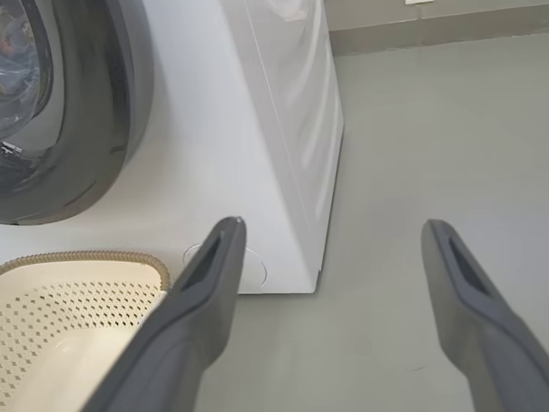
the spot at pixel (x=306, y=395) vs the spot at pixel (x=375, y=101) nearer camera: spot at pixel (x=306, y=395)
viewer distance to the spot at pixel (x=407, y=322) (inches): 21
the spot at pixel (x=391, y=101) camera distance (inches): 34
